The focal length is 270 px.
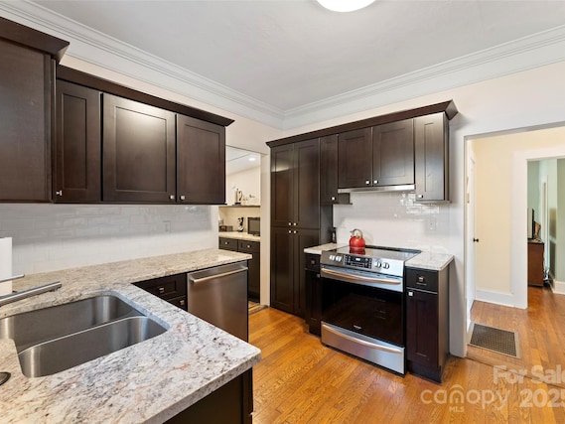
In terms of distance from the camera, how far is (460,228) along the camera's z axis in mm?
2571

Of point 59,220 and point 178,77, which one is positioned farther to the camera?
point 178,77

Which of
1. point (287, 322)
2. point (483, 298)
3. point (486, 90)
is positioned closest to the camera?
point (486, 90)

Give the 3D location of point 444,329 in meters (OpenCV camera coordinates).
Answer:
(1.42, 1.03, 2.41)

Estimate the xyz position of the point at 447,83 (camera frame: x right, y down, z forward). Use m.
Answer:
(1.60, -1.24, 2.65)

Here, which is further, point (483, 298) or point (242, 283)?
point (483, 298)

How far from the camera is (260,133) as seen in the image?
3642 millimetres

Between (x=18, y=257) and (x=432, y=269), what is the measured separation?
3.04 meters

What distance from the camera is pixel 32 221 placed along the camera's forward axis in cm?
192

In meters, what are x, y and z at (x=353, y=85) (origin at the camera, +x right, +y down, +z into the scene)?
(0.80, -1.41, 3.04)

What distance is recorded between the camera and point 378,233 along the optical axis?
122 inches

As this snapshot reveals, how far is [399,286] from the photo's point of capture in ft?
7.50

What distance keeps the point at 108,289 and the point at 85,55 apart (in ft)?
6.15

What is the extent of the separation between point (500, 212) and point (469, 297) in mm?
1379

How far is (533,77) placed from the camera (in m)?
2.25

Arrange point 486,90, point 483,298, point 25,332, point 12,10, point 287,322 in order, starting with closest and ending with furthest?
1. point 25,332
2. point 12,10
3. point 486,90
4. point 287,322
5. point 483,298

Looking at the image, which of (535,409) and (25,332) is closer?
(25,332)

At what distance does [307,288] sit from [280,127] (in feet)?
7.56

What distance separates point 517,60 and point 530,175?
3.81 meters

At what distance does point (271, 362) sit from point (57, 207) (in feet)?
7.17

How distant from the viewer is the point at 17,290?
1618 millimetres

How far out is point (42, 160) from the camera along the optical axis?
4.82ft

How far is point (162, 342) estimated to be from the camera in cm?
92
